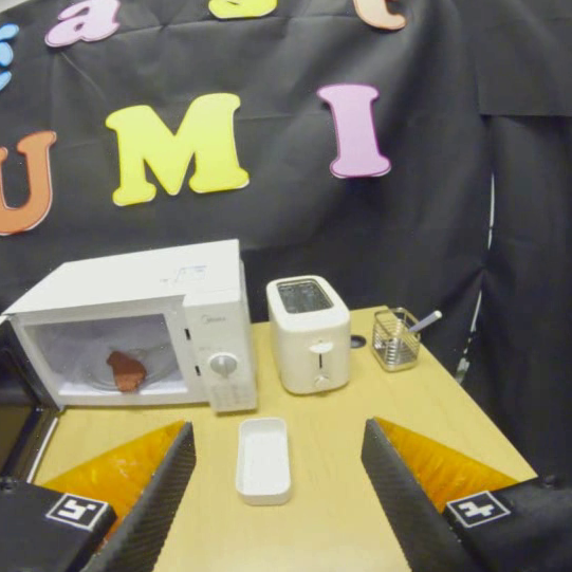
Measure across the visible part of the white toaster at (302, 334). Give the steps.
Real span ≈ 12.8 cm
Edge pixels: (272, 338), (349, 330)
Span in the image = √((349 − 272)² + (338 − 330)²) = 77 px
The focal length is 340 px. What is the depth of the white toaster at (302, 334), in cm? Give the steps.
Depth = focal length × real span / span in the image = 340 × 12.8 / 77 = 56.5 cm
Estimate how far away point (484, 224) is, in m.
0.846
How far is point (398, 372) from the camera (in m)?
0.616
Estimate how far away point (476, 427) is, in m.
0.437
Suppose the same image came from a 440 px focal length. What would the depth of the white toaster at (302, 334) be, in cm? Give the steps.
Depth = focal length × real span / span in the image = 440 × 12.8 / 77 = 73.1 cm
